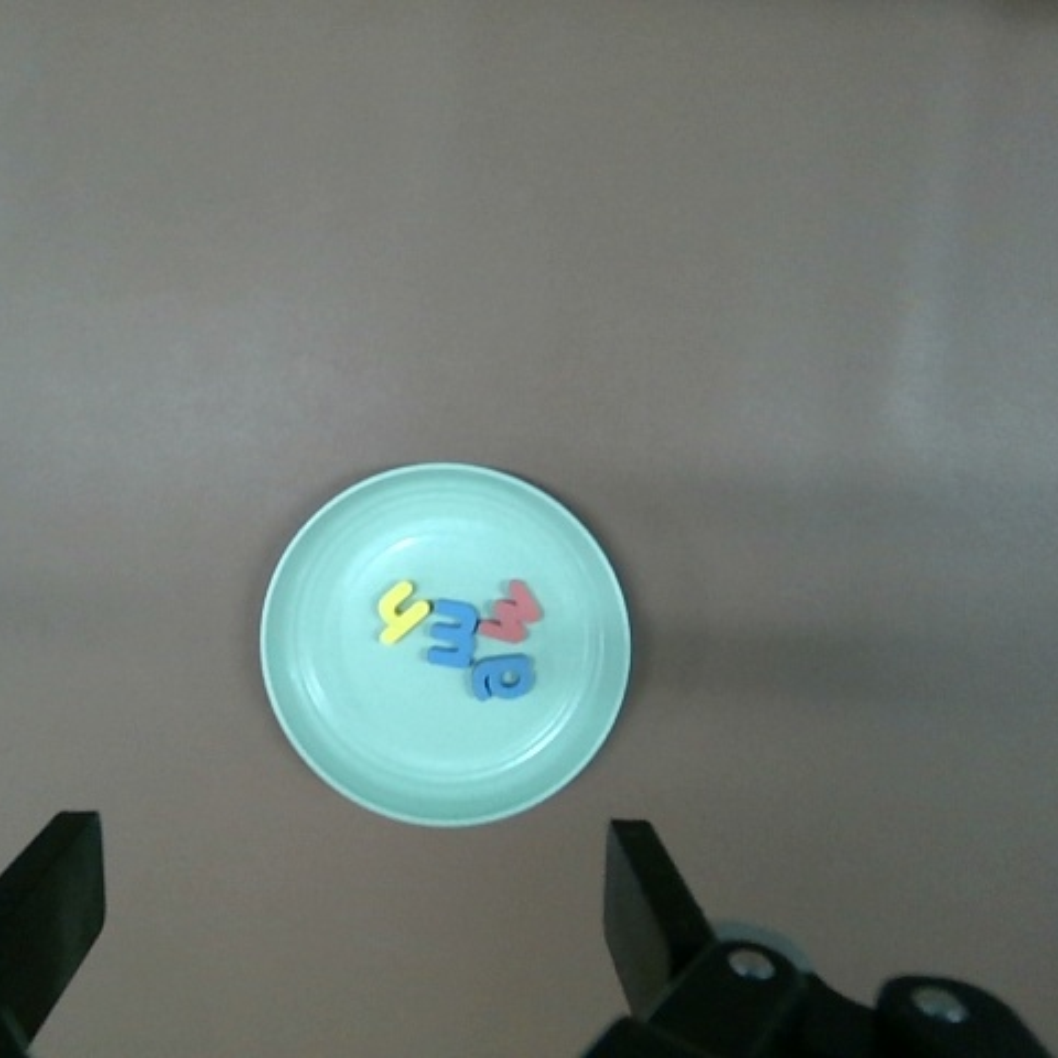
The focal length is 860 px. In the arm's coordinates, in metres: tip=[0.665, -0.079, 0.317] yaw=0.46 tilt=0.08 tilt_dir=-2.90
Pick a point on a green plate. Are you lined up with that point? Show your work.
Green plate: pixel (391, 726)
Going straight down, the gripper lands at: (439, 609)
Error right in the image ≈ -0.029 m
Error up in the image ≈ -0.068 m
Image right, in the arm's axes = (cos(yaw), sin(yaw)) = (cos(0.46), sin(0.46)) = (0.896, 0.444)
Image up, in the arm's axes = (-sin(yaw), cos(yaw)) = (-0.444, 0.896)
Move = error right × image right + error up × image up = -0.029 × (0.896, 0.444) + (-0.068) × (-0.444, 0.896) = (0.004, -0.074) m
New position = tip + move = (0.665, -0.079) + (0.004, -0.074) = (0.669, -0.153) m
Distance to move = √(0.004² + (-0.074)²) = 0.074 m
Lined up (within 0.02 m)? 0.074 ≥ 0.02, so no
